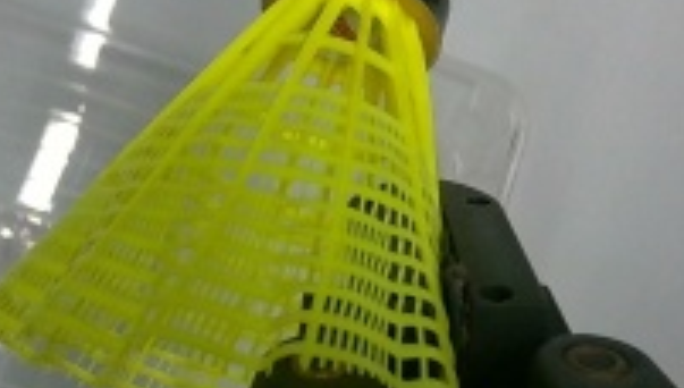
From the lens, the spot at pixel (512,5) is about 243 millimeters away.
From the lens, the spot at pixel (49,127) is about 232 millimeters away.
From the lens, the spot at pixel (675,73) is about 244 millimeters away.
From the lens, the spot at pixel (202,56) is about 236 millimeters away.
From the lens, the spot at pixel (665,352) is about 237 millimeters away.
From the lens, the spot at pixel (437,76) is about 240 millimeters away.
